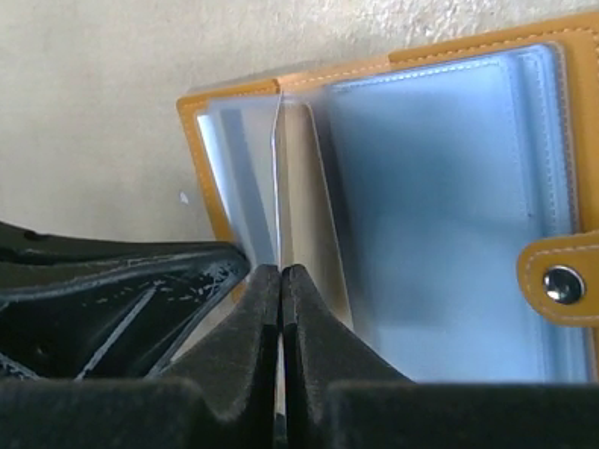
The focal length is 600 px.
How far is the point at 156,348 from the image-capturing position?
231 millimetres

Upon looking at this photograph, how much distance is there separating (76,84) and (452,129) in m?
0.212

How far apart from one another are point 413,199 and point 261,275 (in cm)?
5.8

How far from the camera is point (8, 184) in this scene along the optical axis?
39.8cm

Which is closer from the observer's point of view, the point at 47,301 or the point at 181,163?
the point at 47,301

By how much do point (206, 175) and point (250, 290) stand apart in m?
0.124

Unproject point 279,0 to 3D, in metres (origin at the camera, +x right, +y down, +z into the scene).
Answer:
(-0.006, -0.072, 0.191)

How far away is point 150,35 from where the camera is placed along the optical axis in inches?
9.53

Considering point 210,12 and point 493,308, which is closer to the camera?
point 493,308

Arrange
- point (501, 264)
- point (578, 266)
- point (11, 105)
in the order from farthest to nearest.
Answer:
point (11, 105) > point (501, 264) > point (578, 266)

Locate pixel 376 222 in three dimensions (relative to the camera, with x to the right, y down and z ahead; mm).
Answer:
(24, -1, 184)

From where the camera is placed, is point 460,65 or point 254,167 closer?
point 460,65

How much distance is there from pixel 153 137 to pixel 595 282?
0.632 feet

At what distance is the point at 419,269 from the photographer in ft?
0.586

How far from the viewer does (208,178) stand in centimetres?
23.8

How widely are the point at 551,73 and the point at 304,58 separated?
0.082m

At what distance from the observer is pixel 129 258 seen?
21.7cm

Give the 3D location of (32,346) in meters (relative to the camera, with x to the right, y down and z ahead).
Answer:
(-0.095, 0.043, 0.209)

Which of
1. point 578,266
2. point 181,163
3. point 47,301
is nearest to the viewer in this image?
point 578,266

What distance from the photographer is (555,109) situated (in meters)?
0.137

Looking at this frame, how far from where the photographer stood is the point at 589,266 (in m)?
0.132

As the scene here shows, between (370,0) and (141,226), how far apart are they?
0.571 feet

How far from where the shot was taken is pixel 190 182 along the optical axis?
0.843 ft
